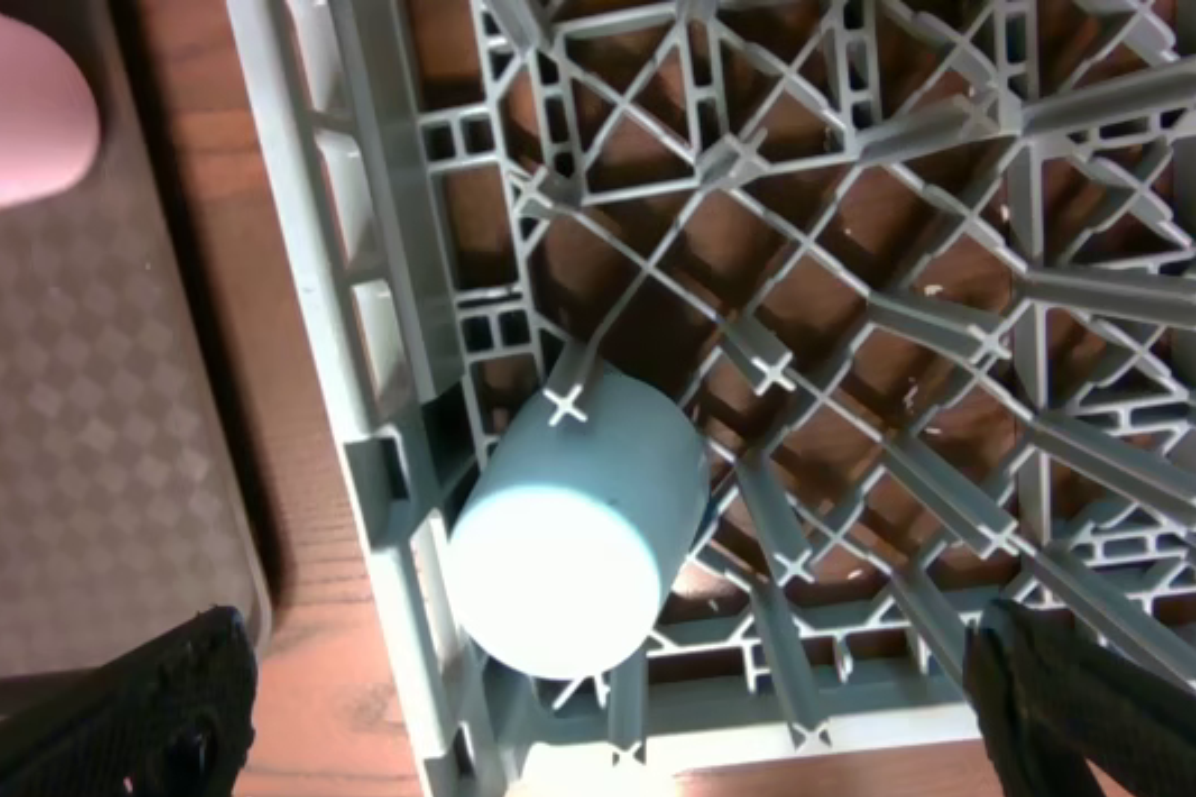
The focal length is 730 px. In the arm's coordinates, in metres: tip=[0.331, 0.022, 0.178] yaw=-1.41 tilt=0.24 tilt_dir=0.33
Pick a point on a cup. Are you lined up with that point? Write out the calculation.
Cup: pixel (575, 528)
Going straight down, the gripper lands at: (613, 463)
Offset right in the picture ≈ -0.009 m
Offset up in the picture ≈ -0.013 m
Picture right, in the arm's axes = (cos(yaw), sin(yaw)) = (cos(-1.41), sin(-1.41)) = (0.160, -0.987)
Picture up, in the arm's axes = (-sin(yaw), cos(yaw)) = (0.987, 0.160)
Move = offset right · picture right + offset up · picture up = -0.009 · (0.160, -0.987) + (-0.013) · (0.987, 0.160) = (-0.014, 0.007) m
Goal = tip + move = (0.331, 0.022) + (-0.014, 0.007) = (0.317, 0.029) m
Length of the move = √((-0.014)² + 0.007²) = 0.016 m
Lined up (within 0.02 m)? 0.016 < 0.02, so yes
